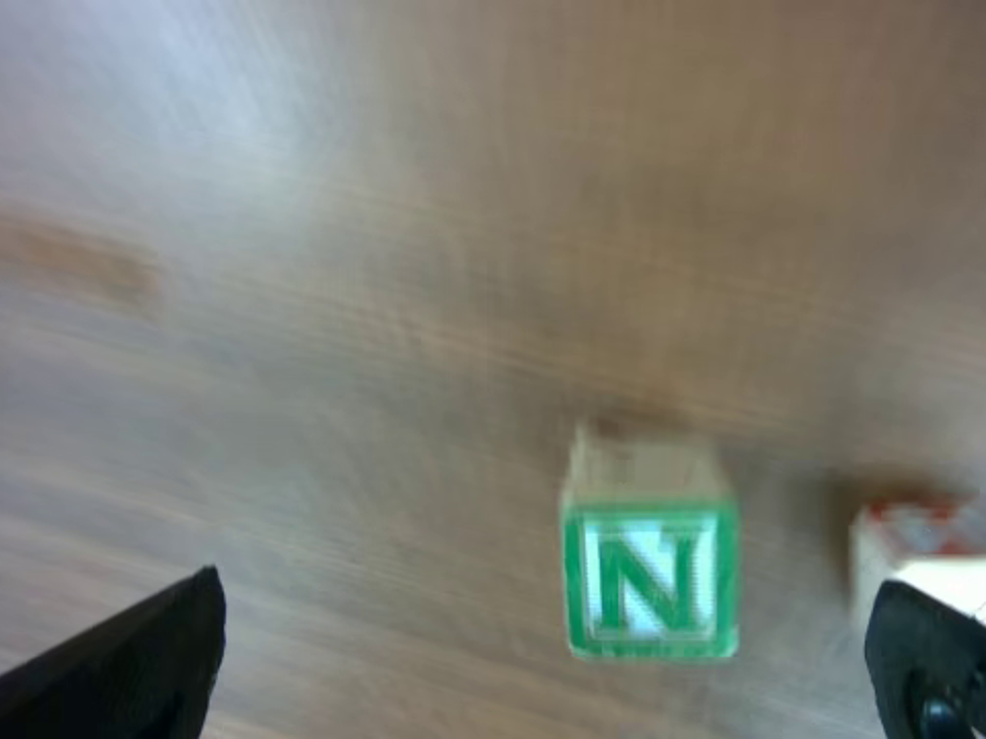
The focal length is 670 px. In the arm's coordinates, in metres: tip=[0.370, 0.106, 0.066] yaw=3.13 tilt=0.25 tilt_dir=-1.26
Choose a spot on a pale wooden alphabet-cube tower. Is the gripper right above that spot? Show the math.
Pale wooden alphabet-cube tower: at (650, 516)
Going straight down, the gripper lands at: (555, 547)
Gap right in the image: about 0.016 m
Gap up in the image: about 0.006 m
Image right, in the arm's axes = (cos(yaw), sin(yaw)) = (cos(3.13), sin(3.13)) = (-1.000, 0.012)
Image up, in the arm's axes = (-sin(yaw), cos(yaw)) = (-0.012, -1.000)
Move = gap right * image right + gap up * image up = 0.016 * (-1.000, 0.012) + 0.006 * (-0.012, -1.000) = (-0.016, -0.006) m
Target = tip + move = (0.370, 0.106) + (-0.016, -0.006) = (0.354, 0.100) m
Distance to move = sqrt((-0.016)^2 + (-0.006)^2) = 0.017 m
Lined up (within 0.02 m)? 0.017 < 0.02, so yes
